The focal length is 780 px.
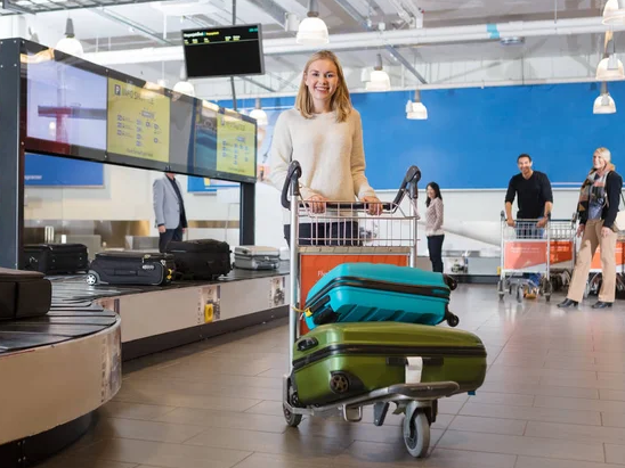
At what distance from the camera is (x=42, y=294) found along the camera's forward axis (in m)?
3.35

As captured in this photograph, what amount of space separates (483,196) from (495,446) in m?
13.3

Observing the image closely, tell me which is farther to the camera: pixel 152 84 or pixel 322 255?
pixel 152 84

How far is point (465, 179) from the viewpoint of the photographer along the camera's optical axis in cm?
1581

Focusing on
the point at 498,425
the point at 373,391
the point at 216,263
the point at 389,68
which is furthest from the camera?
the point at 389,68

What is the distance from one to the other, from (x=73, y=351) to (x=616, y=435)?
82.0 inches

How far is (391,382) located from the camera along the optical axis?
2643 millimetres

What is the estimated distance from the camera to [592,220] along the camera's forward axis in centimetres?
854

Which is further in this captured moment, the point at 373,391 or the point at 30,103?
the point at 30,103

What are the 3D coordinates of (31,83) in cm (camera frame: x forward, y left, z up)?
(466, 167, 90)

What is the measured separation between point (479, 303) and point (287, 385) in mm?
6755

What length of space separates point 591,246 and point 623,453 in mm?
6276

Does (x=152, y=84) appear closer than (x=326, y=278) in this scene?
No

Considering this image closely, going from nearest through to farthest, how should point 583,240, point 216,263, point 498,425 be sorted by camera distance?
point 498,425 → point 216,263 → point 583,240

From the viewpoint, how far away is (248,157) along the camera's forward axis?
8.20 meters

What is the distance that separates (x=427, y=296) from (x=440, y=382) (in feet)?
1.25

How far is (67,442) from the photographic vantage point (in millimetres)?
2785

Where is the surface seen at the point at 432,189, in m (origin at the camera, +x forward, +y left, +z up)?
(12.02, -1.85, 0.69)

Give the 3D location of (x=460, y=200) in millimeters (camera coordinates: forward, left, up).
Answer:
(15908, -3014, 675)

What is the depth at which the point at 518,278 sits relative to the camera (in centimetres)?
1057

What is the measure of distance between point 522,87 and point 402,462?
14089 mm

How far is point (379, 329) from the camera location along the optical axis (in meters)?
2.65

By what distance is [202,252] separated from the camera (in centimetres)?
597
